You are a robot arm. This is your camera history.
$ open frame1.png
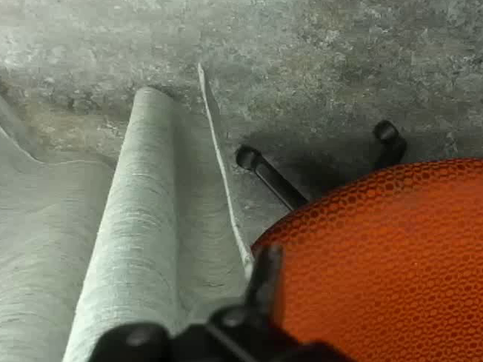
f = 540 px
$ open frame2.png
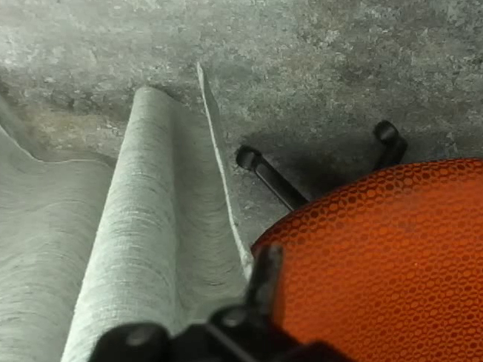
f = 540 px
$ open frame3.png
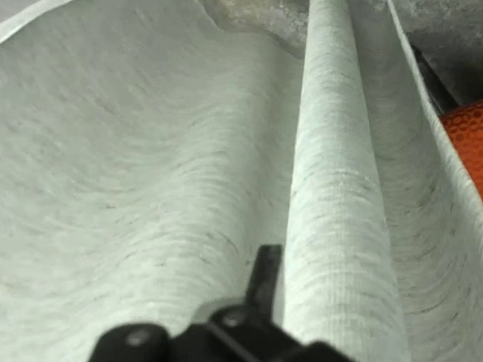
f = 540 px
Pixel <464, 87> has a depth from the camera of 122.0 cm.
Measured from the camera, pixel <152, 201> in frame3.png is 48.1 cm away.
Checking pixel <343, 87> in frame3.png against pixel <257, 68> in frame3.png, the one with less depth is pixel <343, 87> in frame3.png.
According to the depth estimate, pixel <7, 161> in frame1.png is 99.9 cm from the camera.
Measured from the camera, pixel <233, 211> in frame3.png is 44.6 cm away.
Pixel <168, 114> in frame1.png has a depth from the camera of 99.3 cm.
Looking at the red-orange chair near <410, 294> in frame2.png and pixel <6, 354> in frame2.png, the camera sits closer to pixel <6, 354> in frame2.png.
